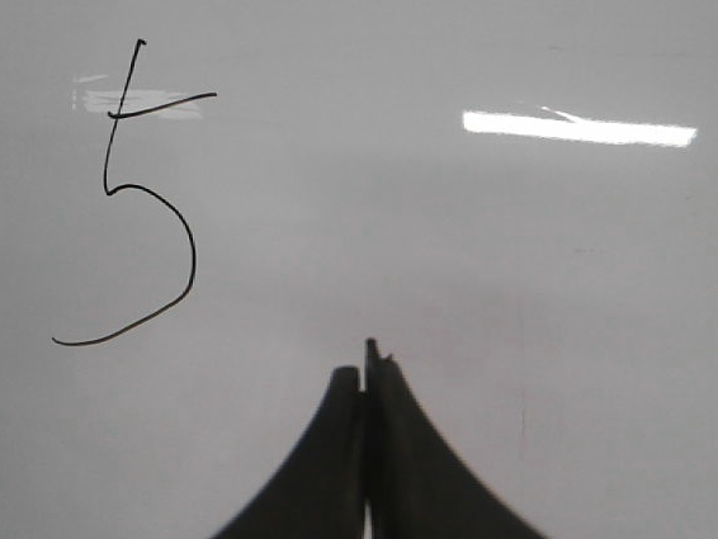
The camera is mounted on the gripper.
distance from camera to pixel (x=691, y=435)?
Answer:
32.7 centimeters, roughly.
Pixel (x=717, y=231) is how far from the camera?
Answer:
Maybe 30.7 centimeters.
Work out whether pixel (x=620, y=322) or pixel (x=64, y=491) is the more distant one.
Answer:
Pixel (x=64, y=491) is more distant.
